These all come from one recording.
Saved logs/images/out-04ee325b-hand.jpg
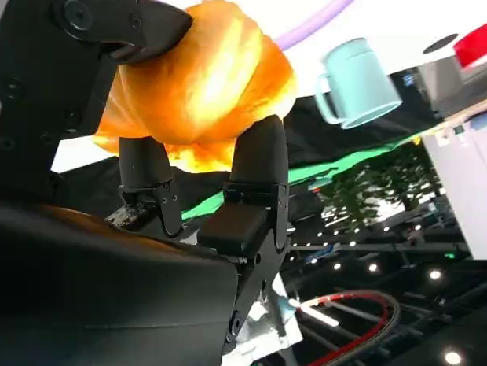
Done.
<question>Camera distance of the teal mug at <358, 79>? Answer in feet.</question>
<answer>1.3 feet.</answer>
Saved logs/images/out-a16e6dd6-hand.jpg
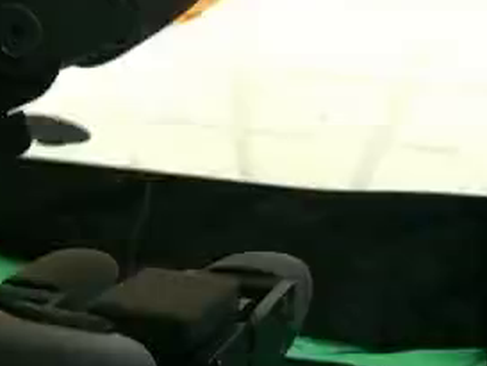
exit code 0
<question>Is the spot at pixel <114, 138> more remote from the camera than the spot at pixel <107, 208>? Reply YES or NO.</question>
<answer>NO.</answer>
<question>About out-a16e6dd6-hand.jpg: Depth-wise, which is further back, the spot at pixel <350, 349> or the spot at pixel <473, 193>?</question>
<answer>The spot at pixel <350, 349>.</answer>
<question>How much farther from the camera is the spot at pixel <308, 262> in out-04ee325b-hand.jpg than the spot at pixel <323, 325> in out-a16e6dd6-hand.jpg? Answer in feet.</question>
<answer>14.9 feet.</answer>
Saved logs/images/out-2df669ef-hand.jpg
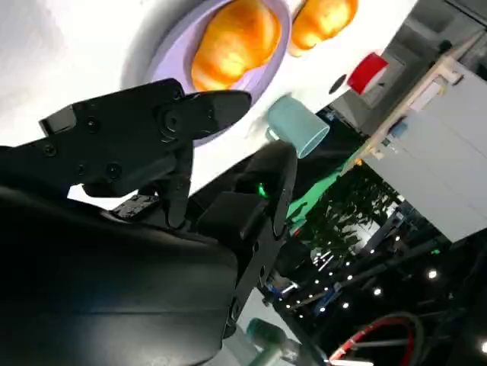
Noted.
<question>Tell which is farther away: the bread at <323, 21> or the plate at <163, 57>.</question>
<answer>The bread.</answer>
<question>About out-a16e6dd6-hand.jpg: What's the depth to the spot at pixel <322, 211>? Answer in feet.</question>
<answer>2.8 feet.</answer>
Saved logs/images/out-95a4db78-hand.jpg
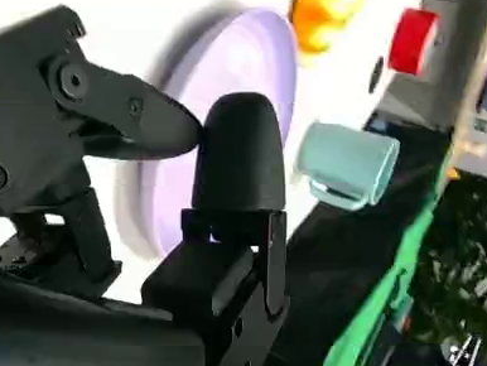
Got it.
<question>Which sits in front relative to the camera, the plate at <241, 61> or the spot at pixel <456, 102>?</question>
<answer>The plate at <241, 61>.</answer>
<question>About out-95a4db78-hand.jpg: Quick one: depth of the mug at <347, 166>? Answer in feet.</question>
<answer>1.8 feet.</answer>
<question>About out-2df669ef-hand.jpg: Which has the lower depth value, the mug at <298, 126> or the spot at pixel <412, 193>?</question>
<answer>The mug at <298, 126>.</answer>
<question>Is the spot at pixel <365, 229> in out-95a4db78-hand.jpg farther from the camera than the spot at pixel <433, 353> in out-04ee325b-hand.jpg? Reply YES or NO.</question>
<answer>NO.</answer>
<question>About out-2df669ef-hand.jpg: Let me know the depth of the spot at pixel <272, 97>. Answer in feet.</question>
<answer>1.6 feet.</answer>
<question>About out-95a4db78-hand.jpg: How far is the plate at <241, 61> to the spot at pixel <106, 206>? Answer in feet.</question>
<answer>0.5 feet.</answer>
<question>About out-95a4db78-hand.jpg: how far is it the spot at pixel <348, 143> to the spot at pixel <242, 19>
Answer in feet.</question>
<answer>0.9 feet.</answer>
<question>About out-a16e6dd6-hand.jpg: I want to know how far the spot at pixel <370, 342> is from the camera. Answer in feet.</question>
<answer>2.7 feet.</answer>
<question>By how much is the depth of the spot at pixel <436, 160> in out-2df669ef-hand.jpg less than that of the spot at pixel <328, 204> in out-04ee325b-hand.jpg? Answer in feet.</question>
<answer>5.9 feet.</answer>
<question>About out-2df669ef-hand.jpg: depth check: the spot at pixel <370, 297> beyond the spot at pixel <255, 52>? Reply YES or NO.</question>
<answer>YES.</answer>
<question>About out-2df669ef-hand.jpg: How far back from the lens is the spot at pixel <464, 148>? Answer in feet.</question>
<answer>6.6 feet.</answer>
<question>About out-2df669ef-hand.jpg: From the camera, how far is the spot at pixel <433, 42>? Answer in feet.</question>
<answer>6.1 feet.</answer>
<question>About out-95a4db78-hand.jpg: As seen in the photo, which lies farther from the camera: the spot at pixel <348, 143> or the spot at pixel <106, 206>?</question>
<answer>The spot at pixel <348, 143>.</answer>
